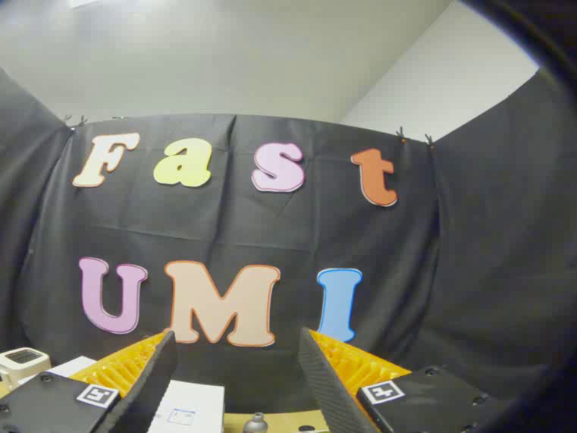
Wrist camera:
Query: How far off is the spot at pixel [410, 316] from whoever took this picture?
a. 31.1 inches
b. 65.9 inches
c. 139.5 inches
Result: a
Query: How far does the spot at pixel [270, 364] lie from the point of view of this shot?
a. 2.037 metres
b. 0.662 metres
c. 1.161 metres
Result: b
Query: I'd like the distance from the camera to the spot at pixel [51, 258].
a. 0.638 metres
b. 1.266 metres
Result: a
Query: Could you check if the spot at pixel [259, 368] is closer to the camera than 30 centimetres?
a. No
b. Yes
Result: a
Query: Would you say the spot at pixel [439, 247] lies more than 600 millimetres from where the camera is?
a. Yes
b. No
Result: a
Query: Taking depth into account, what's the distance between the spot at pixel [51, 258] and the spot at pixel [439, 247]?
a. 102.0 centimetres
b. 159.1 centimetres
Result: b
